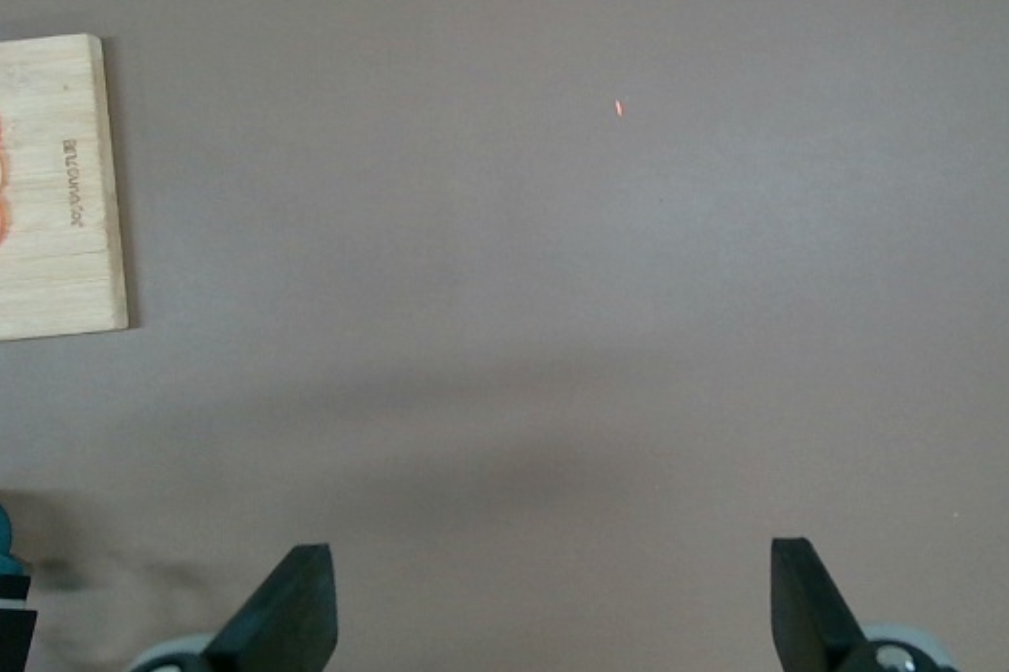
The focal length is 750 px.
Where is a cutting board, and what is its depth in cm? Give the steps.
Location: (54, 279)
Edges: (31, 40), (57, 335)
Apparent span = √((57 - 31)² + (335 - 40)²) = 296 px
Real span ≈ 23.5 cm
Depth = focal length × real span / apparent span = 750 × 23.5 / 296 = 59.5 cm
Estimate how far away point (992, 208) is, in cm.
57.1
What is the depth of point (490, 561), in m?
0.59
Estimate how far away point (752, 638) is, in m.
0.59
